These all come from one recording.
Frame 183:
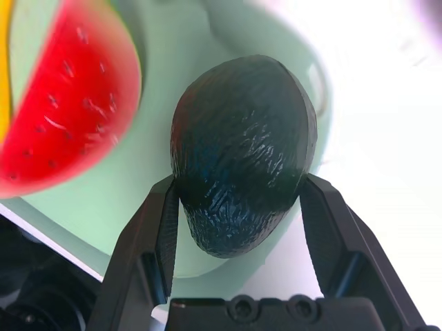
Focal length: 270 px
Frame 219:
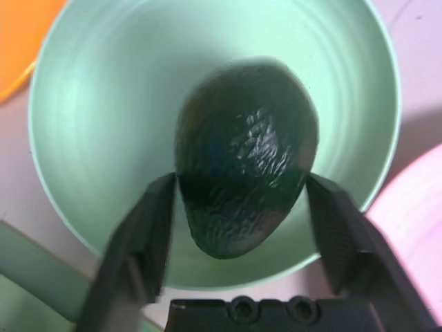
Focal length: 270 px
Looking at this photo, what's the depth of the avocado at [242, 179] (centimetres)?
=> 10.7 centimetres
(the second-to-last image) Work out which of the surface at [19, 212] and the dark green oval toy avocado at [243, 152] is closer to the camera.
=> the dark green oval toy avocado at [243, 152]
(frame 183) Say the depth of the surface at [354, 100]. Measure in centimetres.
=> 15.9 centimetres
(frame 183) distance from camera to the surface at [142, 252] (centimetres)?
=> 8.2 centimetres
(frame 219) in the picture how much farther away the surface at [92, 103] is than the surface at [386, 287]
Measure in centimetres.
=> 9.3 centimetres
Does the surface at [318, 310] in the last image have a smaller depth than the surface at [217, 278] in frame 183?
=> yes
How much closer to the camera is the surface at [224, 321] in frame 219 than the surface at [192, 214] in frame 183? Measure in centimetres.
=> 5.2 centimetres
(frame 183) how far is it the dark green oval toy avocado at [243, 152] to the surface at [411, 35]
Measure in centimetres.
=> 12.7 centimetres
